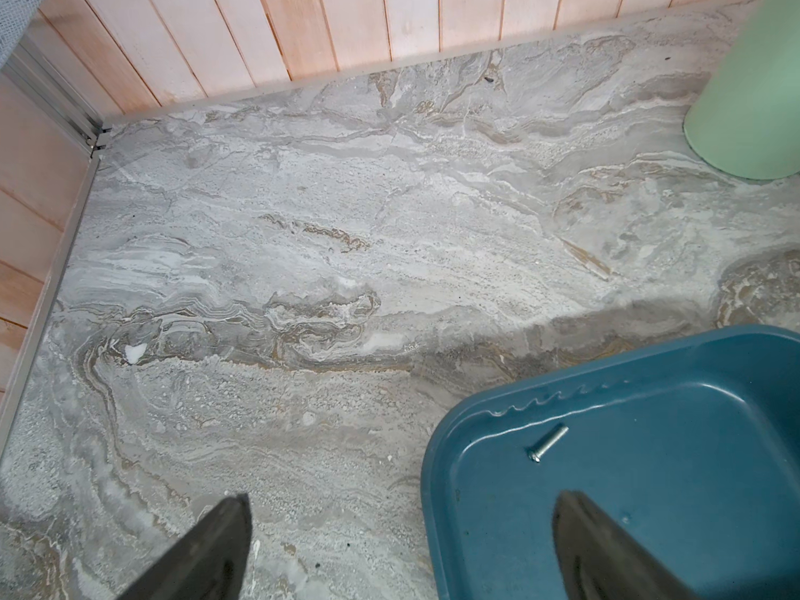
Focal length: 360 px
[request] From the tips of the fingers, how far forward along the approach axis is the screw?
1. 0.191m
2. 0.117m
[reply] 2.
[request] Operator check: the screw left or right of TCP?
1. right
2. left
[reply] 1.
